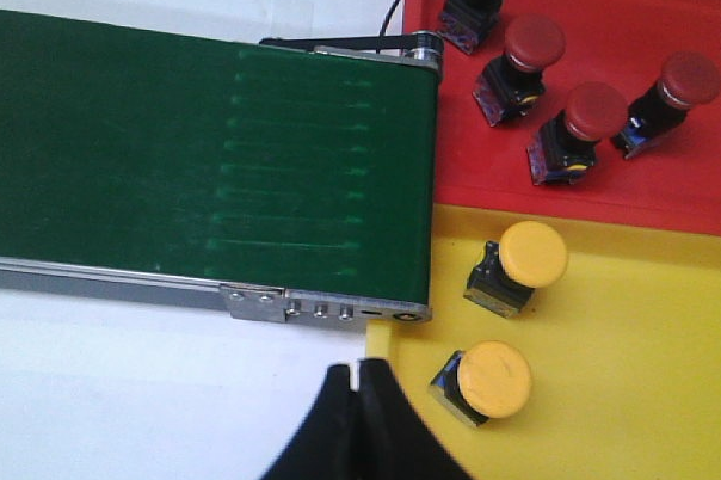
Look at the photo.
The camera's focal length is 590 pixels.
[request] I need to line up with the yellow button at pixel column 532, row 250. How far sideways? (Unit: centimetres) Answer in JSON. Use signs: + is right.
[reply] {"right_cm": 9.3}
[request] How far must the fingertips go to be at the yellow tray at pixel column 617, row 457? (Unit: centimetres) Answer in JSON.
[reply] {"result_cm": 30.5}
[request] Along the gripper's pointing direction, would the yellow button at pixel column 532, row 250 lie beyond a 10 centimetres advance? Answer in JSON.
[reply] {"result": true}
